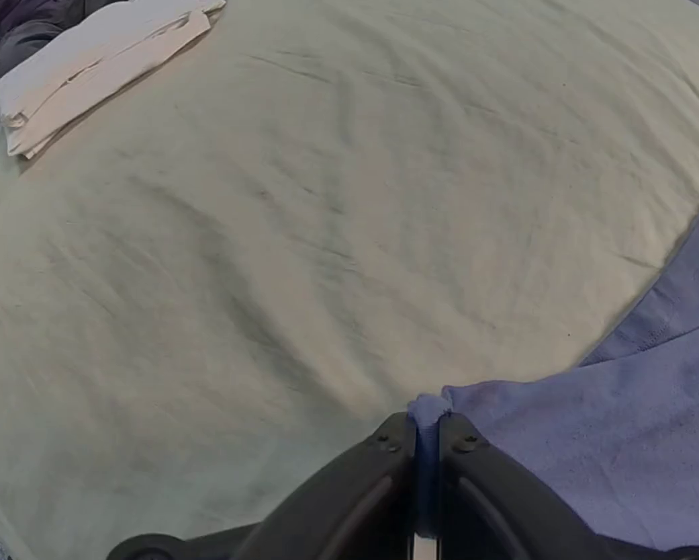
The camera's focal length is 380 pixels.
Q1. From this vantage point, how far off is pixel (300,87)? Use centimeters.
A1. 26.1 centimeters from the camera.

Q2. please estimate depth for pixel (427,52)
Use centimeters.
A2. 27.5 centimeters or so.

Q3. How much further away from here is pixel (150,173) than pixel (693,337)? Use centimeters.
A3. Pixel (150,173) is 9.9 centimeters farther back.

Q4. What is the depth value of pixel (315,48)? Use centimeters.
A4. Depth: 29.2 centimeters.

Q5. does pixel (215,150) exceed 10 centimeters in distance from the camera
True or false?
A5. True

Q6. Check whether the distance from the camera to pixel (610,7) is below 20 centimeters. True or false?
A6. False

